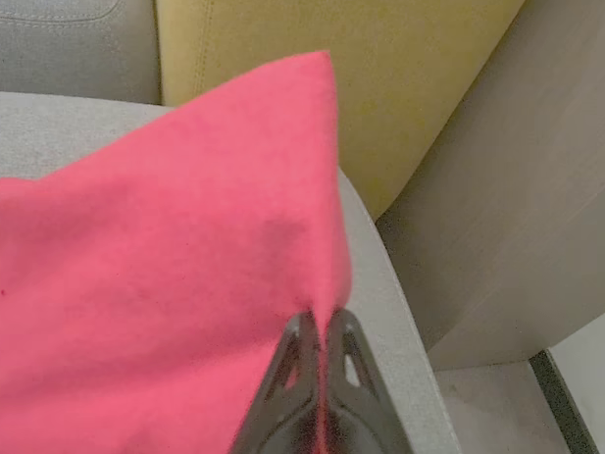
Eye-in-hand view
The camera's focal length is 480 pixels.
Q1. I'd like the distance from the camera to the spot at (104, 47). In centimeters, please.
A1. 48.4

Q2. Is the spot at (581, 3) nearer the camera than the spot at (424, 245) is? (yes/no)
A2. yes

Q3. What's the distance to the spot at (553, 155) from the camera position? In centimeters, please.
A3. 44.6

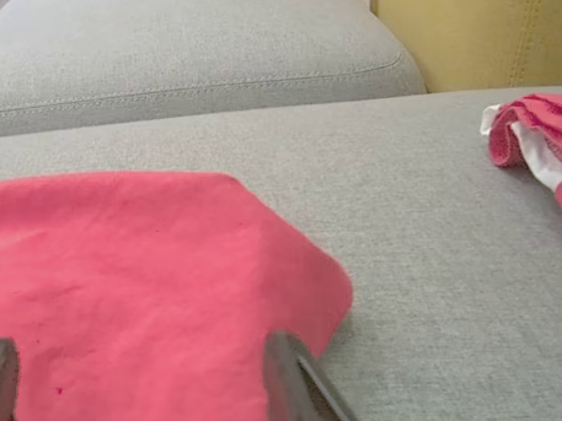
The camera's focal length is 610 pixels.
Q4. I'd like the distance from the camera to the spot at (230, 88). In centimeters, please.
A4. 61.5

Q5. Is the spot at (322, 32) nearer the camera than the spot at (191, 241) is? (yes/no)
A5. no

Q6. What's the distance to the spot at (535, 420) from the camera position? In centimeters, please.
A6. 19.2

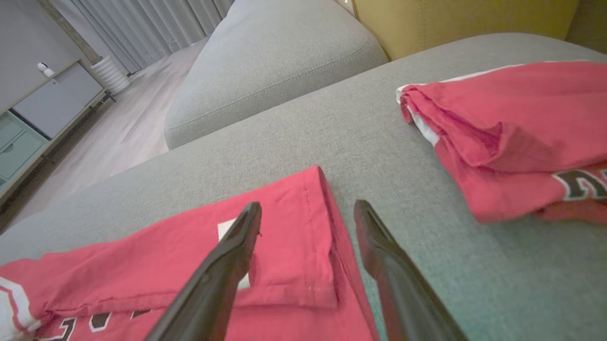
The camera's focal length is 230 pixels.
Q7. I'd like the distance from the camera to the yellow pillow at (455, 19). In centimeters, please.
A7. 36.1

Q8. Is the spot at (505, 281) nearer the camera than the spot at (47, 153) is? (yes/no)
A8. yes

Q9. What's the distance to the spot at (304, 54) from the camera position? In centimeters, please.
A9. 49.0

